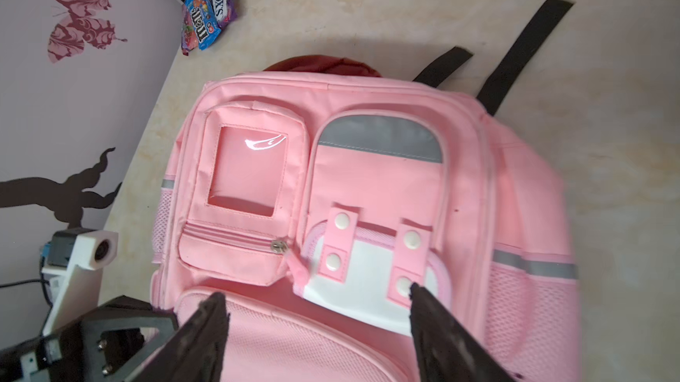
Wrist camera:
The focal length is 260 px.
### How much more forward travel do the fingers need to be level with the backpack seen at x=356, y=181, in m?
0.137 metres.

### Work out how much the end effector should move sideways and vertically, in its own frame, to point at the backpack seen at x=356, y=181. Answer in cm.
It's 3.2 centimetres right and 3.3 centimetres down in the gripper's frame.

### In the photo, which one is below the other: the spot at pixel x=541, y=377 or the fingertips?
The spot at pixel x=541, y=377 appears below the fingertips in the photo.

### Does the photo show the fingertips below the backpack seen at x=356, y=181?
Yes.

